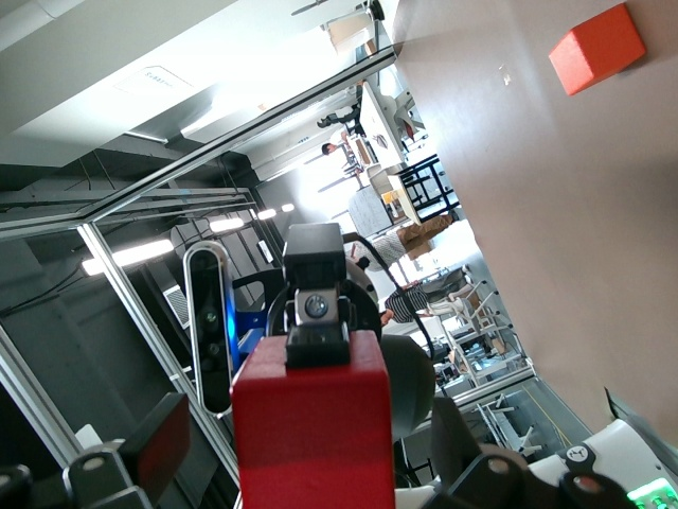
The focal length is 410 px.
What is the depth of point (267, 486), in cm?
14.8
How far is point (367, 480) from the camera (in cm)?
14.8
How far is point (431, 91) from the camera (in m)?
1.06
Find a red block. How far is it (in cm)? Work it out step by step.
Location: (601, 47)
Edge pixels: (583, 24), (609, 76)
Size in the image = √((609 − 583)² + (76 − 24)²) = 58 px
Physical size ≈ 5.1 cm
Depth = focal length × physical size / size in the image = 410 × 5.1 / 58 = 36.1 cm
